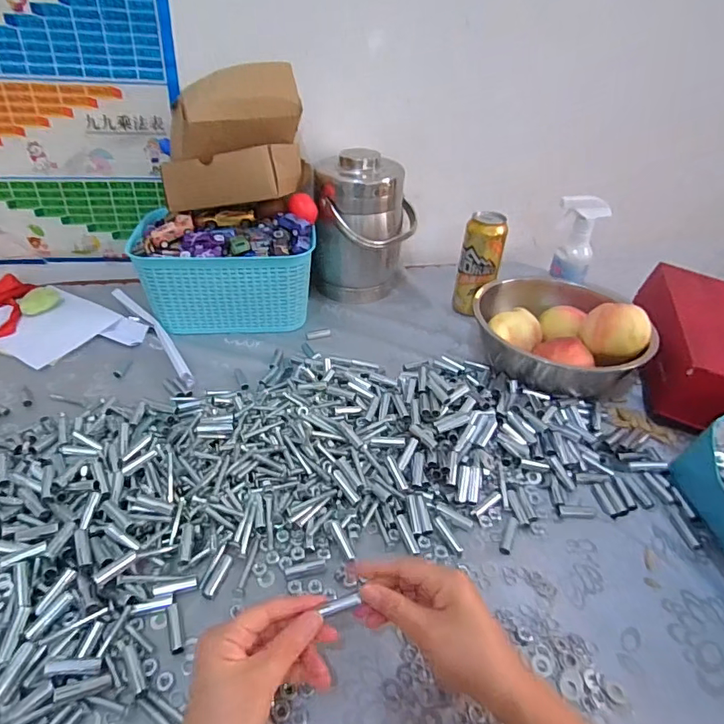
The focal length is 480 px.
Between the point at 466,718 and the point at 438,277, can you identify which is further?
the point at 438,277

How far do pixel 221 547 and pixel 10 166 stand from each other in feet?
2.36

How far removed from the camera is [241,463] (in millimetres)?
513

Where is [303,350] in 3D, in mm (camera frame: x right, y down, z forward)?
(-89, -18, 717)

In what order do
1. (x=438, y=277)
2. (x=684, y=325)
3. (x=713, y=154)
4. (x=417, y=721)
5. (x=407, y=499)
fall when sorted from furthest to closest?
(x=713, y=154) → (x=438, y=277) → (x=684, y=325) → (x=407, y=499) → (x=417, y=721)

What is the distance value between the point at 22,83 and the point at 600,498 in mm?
973

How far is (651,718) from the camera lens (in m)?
0.39

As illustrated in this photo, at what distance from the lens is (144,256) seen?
26.60 inches

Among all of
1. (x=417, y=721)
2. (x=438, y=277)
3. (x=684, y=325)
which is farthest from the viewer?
(x=438, y=277)

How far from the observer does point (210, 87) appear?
2.032 feet

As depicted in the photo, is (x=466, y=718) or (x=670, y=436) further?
(x=670, y=436)

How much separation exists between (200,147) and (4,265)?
48.4 centimetres

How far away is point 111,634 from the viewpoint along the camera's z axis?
1.282ft

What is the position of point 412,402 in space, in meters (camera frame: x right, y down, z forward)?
(0.061, 0.049, 0.590)

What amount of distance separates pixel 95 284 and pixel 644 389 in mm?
920

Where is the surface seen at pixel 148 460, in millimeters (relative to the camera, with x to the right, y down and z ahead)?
(-232, 107, 509)

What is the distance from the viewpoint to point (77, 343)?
0.71 meters

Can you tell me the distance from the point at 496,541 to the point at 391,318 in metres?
0.43

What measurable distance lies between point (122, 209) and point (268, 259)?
34.5 cm

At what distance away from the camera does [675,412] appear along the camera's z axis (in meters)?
0.61

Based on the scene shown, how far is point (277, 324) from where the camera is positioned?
0.76 m

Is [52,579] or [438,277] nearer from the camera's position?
[52,579]

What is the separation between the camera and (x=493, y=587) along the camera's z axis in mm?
459
